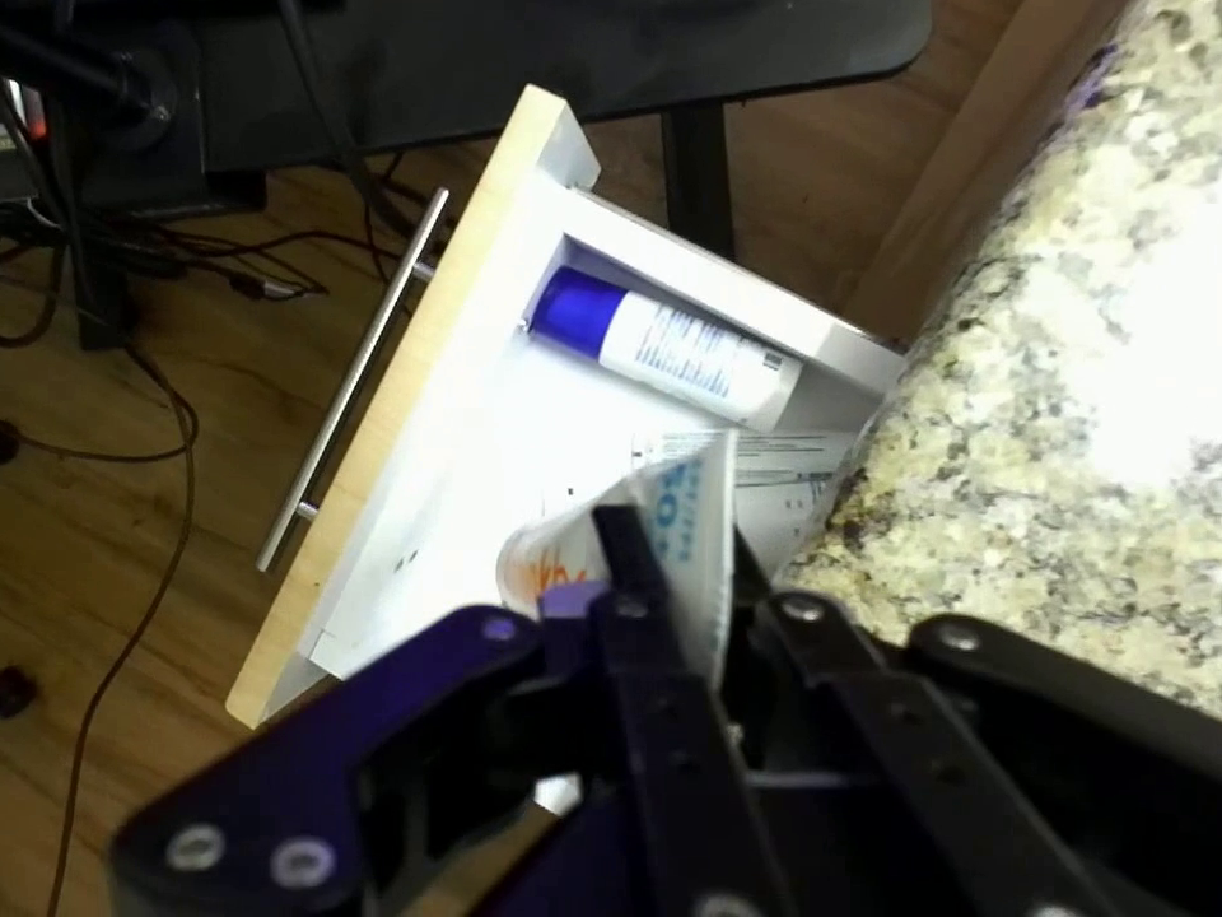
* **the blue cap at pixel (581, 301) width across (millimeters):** 34
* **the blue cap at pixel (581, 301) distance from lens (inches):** 17
